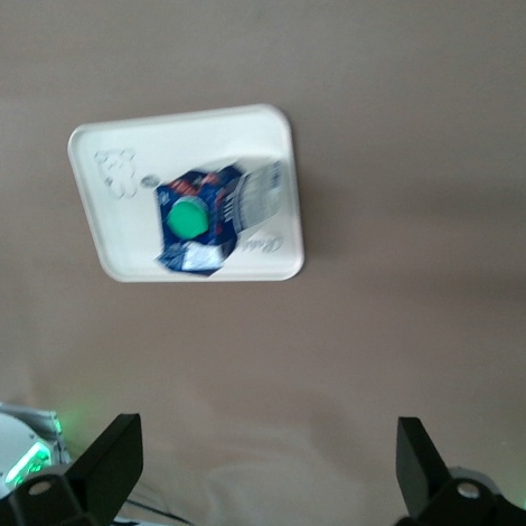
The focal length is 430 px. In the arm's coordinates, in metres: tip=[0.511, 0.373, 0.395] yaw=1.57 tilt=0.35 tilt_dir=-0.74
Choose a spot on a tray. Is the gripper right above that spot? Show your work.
Tray: pixel (266, 140)
Spot straight below the gripper: (368, 201)
Offset right in the image ≈ -0.124 m
Offset up in the image ≈ 0.071 m
Image right, in the arm's axes = (cos(yaw), sin(yaw)) = (cos(1.57), sin(1.57)) = (0.001, 1.000)
Image up, in the arm's axes = (-sin(yaw), cos(yaw)) = (-1.000, 0.001)
Move = offset right × image right + offset up × image up = -0.124 × (0.001, 1.000) + 0.071 × (-1.000, 0.001) = (-0.071, -0.124) m
Target = tip + move = (0.511, 0.373) + (-0.071, -0.124) = (0.440, 0.249) m
Distance to move = √((-0.071)² + (-0.124)²) = 0.143 m
Lined up (within 0.02 m)? 0.143 ≥ 0.02, so no
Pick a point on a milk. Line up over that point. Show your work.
Milk: pixel (205, 218)
Spot straight below the gripper: (368, 201)
Offset right in the image ≈ -0.122 m
Offset up in the image ≈ 0.022 m (measured parallel to the ground, though from here the point appears below the landing spot)
Image right, in the arm's axes = (cos(yaw), sin(yaw)) = (cos(1.57), sin(1.57)) = (0.001, 1.000)
Image up, in the arm's axes = (-sin(yaw), cos(yaw)) = (-1.000, 0.001)
Move = offset right × image right + offset up × image up = -0.122 × (0.001, 1.000) + 0.022 × (-1.000, 0.001) = (-0.022, -0.122) m
Target = tip + move = (0.511, 0.373) + (-0.022, -0.122) = (0.489, 0.251) m
Distance to move = √((-0.022)² + (-0.122)²) = 0.124 m
Lined up already (within 0.02 m)? 0.124 ≥ 0.02, so no
